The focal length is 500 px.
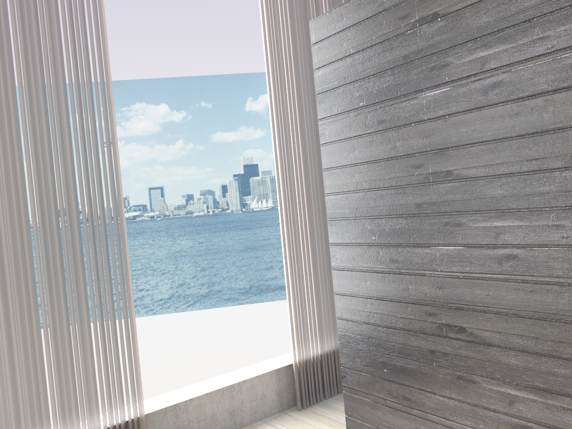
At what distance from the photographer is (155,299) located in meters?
30.9

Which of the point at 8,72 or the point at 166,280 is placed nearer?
the point at 8,72

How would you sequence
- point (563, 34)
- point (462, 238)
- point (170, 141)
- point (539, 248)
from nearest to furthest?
point (563, 34) < point (539, 248) < point (462, 238) < point (170, 141)

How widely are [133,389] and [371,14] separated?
204 centimetres

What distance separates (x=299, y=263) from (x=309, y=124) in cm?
87

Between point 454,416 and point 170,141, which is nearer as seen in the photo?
point 454,416

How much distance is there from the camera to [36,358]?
6.88 feet

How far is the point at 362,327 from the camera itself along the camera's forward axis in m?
2.39

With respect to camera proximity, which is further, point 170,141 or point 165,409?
point 170,141

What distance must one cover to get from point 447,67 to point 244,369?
80.7 inches

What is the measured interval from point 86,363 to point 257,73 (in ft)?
102

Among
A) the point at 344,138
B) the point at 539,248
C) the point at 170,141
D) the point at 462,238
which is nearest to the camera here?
the point at 539,248

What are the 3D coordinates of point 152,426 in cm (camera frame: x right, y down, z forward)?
(-67, 106, 247)

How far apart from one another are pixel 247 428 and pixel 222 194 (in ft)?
95.1

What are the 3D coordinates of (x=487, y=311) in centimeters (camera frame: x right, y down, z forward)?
(76, 37, 187)

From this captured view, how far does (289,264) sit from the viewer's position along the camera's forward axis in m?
2.98

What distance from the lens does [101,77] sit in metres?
2.31

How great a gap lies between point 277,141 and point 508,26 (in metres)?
1.52

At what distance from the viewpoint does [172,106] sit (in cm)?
3096

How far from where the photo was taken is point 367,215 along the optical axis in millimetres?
2301

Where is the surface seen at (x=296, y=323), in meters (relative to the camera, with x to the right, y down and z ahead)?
(0.07, 0.65, 2.96)

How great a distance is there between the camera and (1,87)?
2.06 m

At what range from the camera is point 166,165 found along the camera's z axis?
101ft
